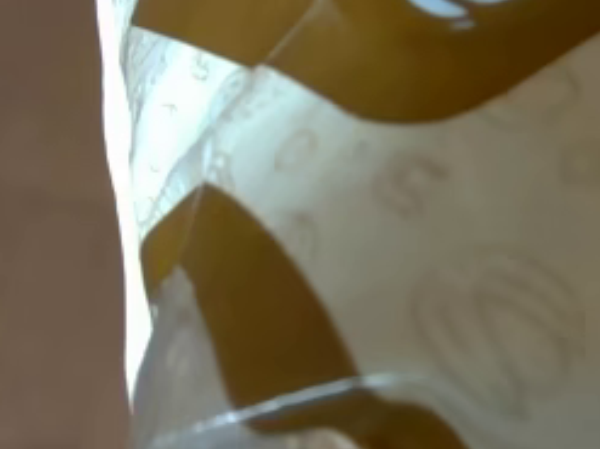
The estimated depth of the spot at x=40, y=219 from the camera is 33.2 cm.
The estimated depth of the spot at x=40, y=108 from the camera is 34.8 cm.
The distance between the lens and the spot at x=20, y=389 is 31.4 cm.
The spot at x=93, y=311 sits 30.8 cm from the camera.
